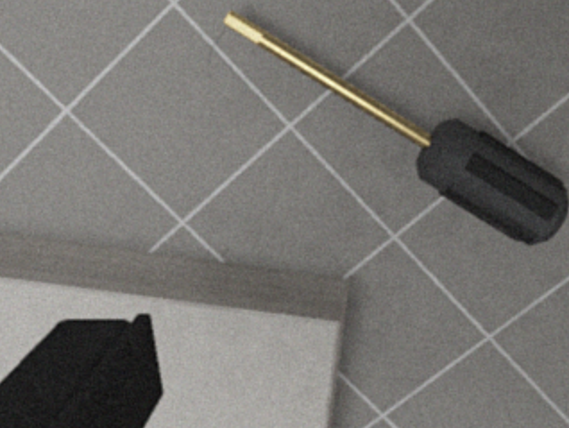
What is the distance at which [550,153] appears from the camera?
0.597 ft

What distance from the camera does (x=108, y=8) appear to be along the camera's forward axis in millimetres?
192

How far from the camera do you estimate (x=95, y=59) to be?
0.198 m

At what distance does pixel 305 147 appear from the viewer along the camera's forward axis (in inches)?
7.69

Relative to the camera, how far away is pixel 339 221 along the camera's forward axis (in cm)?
20.1

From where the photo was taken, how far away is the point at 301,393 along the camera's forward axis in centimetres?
19.1

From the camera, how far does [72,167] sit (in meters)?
0.211

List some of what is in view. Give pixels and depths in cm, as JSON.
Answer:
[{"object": "screwdriver", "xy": [450, 156], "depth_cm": 16.8}]
